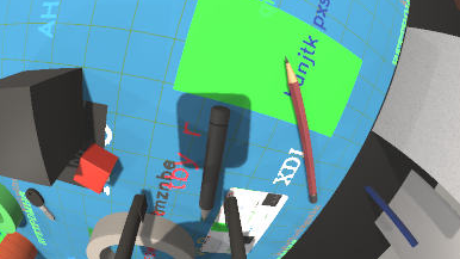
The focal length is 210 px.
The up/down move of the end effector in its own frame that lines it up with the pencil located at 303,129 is 47 mm up.
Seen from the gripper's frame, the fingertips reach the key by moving 137 mm left, 15 mm down and 0 mm back.
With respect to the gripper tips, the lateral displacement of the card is 54 mm right.
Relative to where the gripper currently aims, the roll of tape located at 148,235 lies 28 mm left and 26 mm down.
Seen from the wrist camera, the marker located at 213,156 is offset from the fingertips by 18 mm right.
